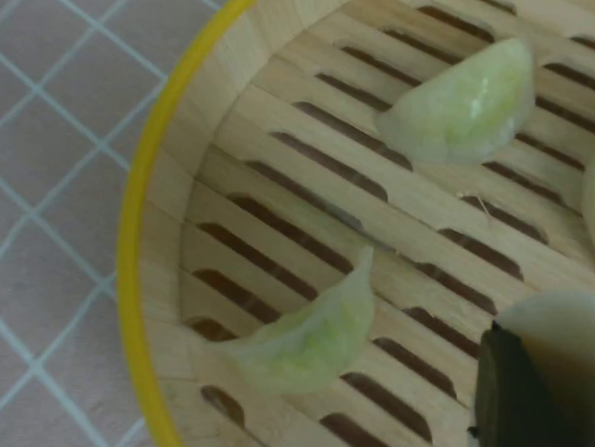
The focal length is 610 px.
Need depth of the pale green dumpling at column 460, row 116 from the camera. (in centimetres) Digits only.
18.7
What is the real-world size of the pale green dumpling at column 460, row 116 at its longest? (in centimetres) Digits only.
4.9
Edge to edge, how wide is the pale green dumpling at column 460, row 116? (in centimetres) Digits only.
3.1
